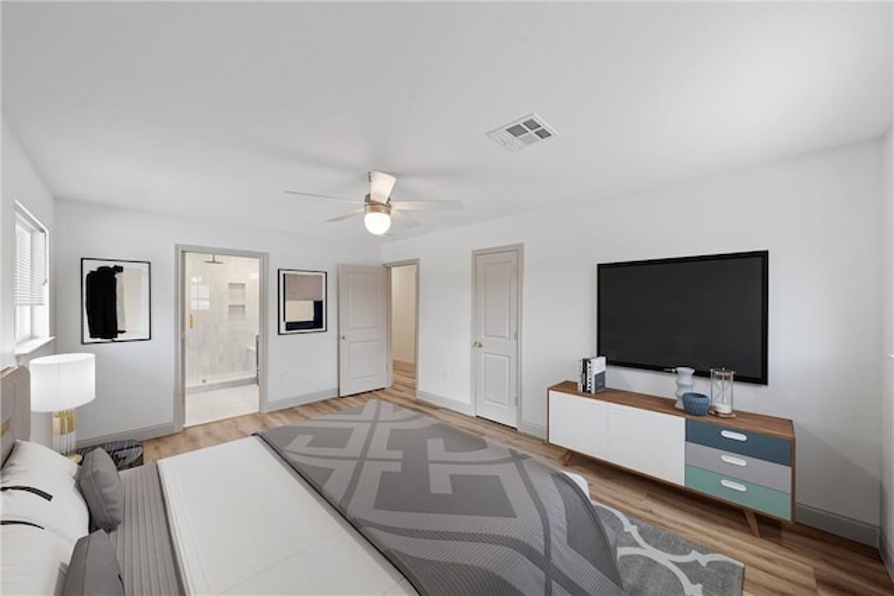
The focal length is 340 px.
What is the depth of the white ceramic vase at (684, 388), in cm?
256.8
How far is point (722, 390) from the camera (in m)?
2.434
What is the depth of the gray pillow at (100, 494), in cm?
144.5
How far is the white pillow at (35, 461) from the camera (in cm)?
146.5
